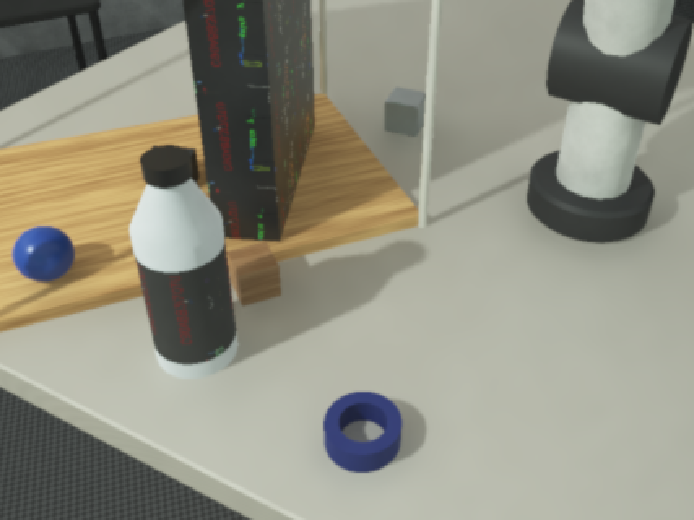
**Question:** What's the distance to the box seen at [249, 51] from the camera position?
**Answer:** I'd estimate 56.0 centimetres.

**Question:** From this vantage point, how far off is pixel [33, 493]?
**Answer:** The camera is 158.2 centimetres from pixel [33, 493].

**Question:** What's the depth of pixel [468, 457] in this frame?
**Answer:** Roughly 51.3 centimetres from the viewpoint.

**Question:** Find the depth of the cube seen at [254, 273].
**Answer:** About 61.1 centimetres from the camera.

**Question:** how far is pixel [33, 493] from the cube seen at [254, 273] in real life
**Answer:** The distance is about 119.4 centimetres.

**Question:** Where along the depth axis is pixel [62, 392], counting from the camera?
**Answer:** Approximately 56.2 centimetres.

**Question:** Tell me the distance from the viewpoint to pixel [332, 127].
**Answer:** Maybe 82.5 centimetres.

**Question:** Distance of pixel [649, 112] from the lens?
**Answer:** Approximately 60.0 centimetres.

